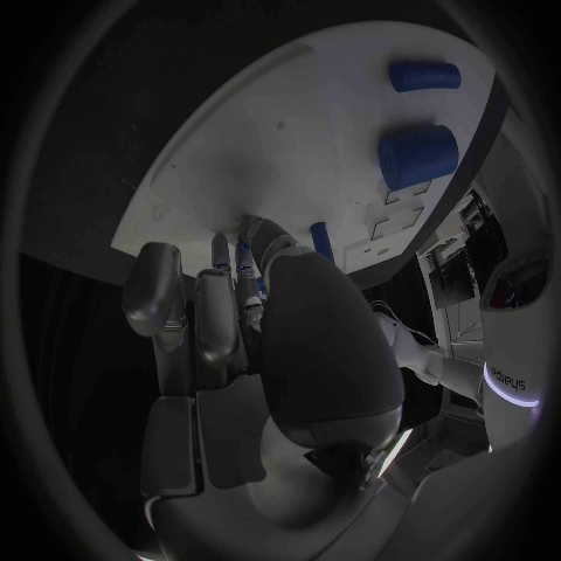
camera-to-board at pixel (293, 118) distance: 6.2cm
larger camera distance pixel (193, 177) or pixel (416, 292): pixel (416, 292)
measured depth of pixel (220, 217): 11.4cm
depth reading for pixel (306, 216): 13.4cm
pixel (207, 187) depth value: 8.8cm
